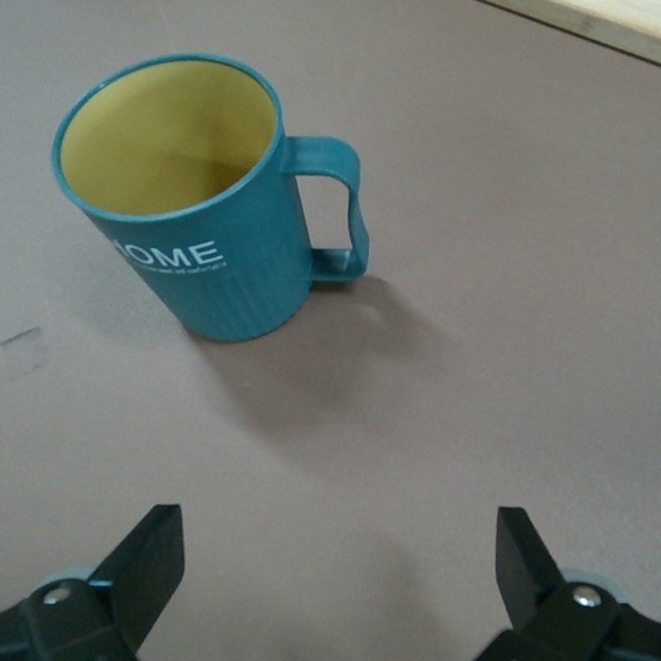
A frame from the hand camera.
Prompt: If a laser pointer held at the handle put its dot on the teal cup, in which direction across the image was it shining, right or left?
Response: left

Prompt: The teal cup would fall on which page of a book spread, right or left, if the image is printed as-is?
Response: left

